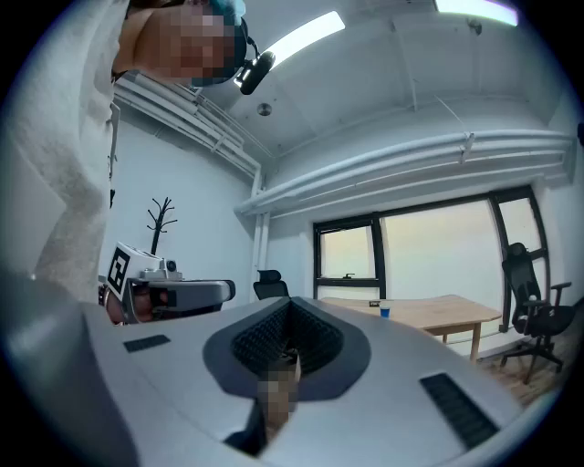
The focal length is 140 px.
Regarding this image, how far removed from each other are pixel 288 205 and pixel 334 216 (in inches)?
28.27

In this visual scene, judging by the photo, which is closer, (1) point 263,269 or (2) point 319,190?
(2) point 319,190

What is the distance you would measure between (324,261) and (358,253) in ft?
1.676

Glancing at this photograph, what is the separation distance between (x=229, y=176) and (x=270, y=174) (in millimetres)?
805

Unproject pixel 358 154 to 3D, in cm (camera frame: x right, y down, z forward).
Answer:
(86.8, -98.6, 161.0)

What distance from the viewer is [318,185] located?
153.9 cm

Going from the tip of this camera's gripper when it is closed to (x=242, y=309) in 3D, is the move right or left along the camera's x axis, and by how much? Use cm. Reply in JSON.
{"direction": "left", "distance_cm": 2.8}

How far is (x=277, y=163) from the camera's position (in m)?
2.581

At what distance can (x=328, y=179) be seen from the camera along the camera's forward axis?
1474 mm

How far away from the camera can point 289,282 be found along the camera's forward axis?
6.073 ft

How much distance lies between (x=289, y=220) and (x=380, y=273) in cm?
145.7

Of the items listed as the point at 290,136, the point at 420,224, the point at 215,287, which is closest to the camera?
the point at 215,287

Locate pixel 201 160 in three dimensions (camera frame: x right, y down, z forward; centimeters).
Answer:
(-142.6, -105.9, 177.0)

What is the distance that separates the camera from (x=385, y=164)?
3.683 ft

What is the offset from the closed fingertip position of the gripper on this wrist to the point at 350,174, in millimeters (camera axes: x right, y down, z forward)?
(611, -616, 1220)

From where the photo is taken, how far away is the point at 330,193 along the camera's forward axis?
173.2 cm

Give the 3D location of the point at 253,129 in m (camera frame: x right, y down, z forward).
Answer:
(-0.696, -1.729, 2.040)

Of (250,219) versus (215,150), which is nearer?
(215,150)

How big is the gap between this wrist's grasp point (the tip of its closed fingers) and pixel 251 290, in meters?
2.356

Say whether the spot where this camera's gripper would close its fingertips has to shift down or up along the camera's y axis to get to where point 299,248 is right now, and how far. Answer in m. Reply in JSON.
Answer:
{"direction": "down", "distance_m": 0.230}

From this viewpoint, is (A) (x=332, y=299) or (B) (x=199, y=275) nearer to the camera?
(A) (x=332, y=299)

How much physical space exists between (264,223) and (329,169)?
4.277 feet

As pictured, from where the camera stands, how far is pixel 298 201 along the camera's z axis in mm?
1814

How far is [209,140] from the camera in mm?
1591

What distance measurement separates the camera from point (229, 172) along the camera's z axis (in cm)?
222.0

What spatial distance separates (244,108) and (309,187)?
1674mm

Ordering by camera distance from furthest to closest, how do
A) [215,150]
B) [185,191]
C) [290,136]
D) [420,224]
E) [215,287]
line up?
[290,136]
[215,150]
[185,191]
[420,224]
[215,287]
